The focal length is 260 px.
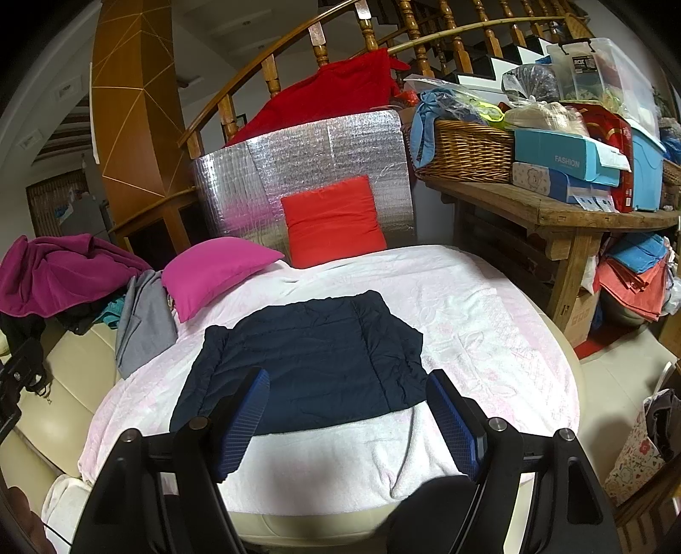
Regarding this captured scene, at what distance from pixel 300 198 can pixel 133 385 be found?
1.001 meters

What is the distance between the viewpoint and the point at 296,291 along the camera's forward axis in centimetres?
84.9

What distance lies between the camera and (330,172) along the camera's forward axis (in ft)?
3.594

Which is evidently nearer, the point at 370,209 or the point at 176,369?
the point at 176,369

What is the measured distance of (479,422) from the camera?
7.2cm

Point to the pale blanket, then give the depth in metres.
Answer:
(489,323), 0.530 metres

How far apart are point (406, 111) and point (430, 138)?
0.181 metres

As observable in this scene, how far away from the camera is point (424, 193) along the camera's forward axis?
115.8cm

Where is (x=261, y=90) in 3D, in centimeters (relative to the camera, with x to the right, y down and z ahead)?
(-136.7, -340.7, 313.4)

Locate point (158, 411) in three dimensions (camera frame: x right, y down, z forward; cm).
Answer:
(-45.0, 27.2, 47.1)

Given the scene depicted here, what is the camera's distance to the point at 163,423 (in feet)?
1.440

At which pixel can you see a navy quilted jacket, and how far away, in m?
(306, 357), 0.463 m

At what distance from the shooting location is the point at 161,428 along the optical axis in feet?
1.397

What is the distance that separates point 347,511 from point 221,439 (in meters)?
0.338

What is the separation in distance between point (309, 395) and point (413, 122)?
32.84 inches

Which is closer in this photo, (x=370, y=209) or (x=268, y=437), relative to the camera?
(x=268, y=437)

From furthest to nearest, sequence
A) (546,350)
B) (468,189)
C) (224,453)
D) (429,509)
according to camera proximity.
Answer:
(468,189) > (546,350) > (429,509) > (224,453)

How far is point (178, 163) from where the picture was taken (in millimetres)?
969

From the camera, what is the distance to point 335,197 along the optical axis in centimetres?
108.9
